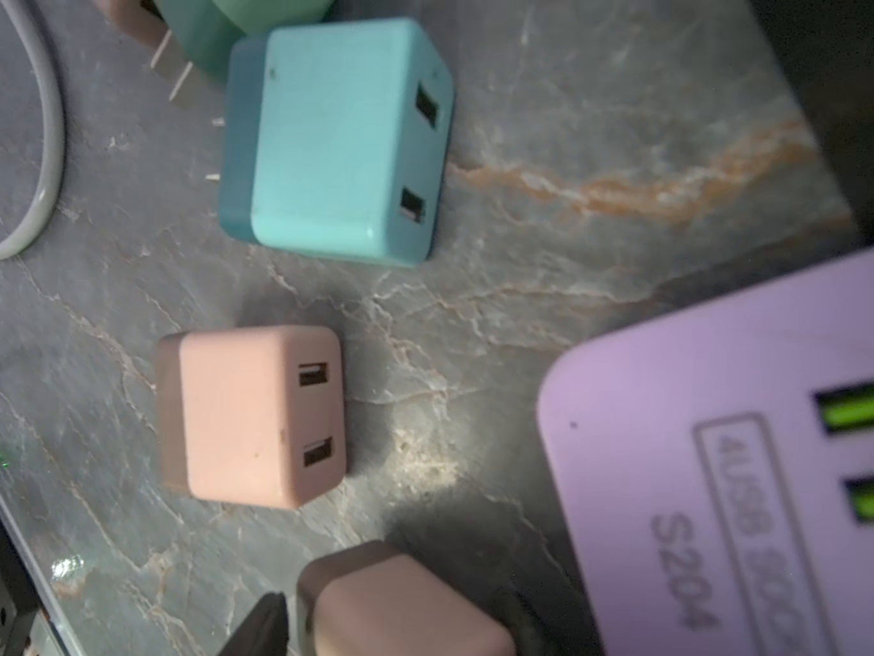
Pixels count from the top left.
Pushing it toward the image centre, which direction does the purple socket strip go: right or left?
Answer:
left
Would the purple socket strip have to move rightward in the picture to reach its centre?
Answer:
no
